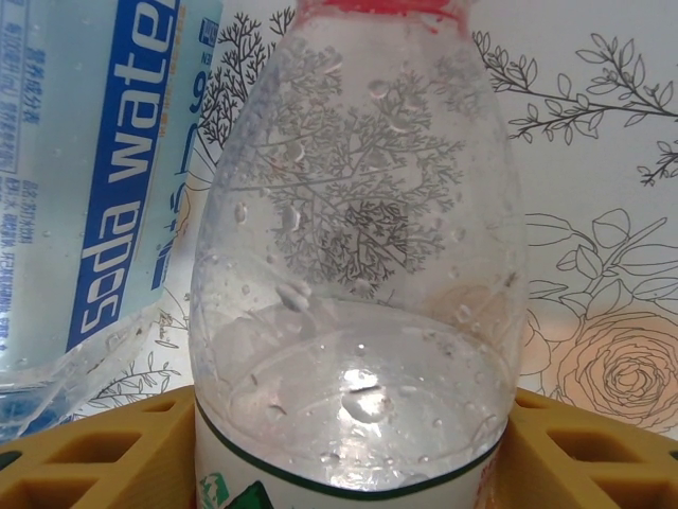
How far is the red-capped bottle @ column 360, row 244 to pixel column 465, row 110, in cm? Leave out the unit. 4.2
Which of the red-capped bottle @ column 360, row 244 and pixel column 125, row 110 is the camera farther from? red-capped bottle @ column 360, row 244
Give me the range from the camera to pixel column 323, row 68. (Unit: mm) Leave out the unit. 102
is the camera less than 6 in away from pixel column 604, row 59 Yes.
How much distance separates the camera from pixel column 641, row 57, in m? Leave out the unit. 0.091
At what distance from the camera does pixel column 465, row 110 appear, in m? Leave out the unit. 0.099
